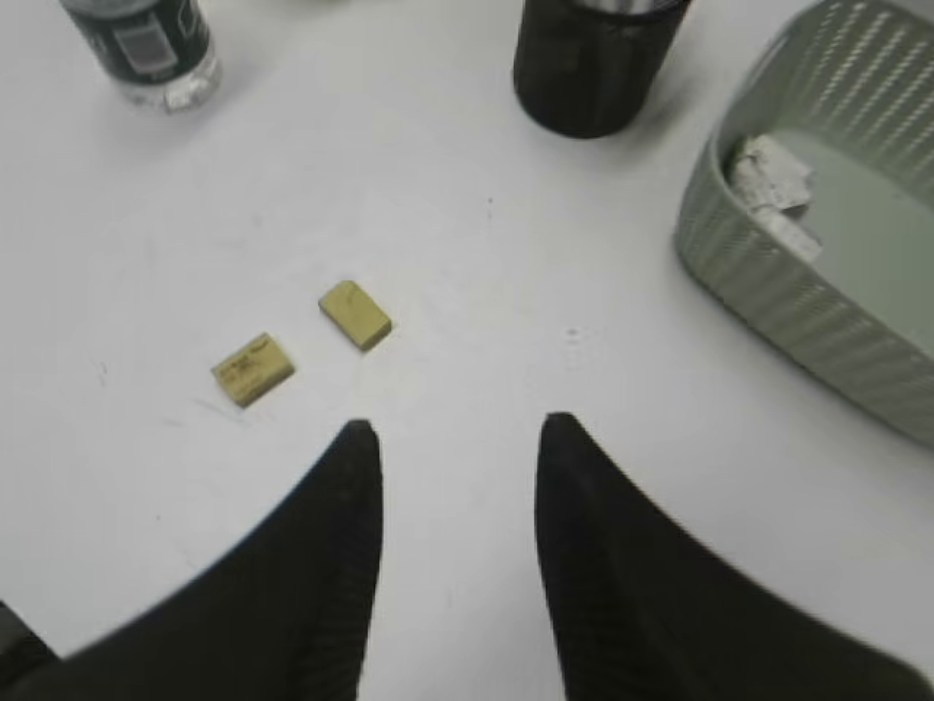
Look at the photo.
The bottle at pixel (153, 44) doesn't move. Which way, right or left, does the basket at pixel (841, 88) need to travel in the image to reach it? left
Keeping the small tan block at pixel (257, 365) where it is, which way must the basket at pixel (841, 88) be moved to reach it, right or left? left
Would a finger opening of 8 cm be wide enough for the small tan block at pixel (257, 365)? yes
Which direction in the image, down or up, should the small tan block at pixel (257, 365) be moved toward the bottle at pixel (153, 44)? up
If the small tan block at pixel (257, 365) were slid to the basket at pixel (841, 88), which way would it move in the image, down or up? up
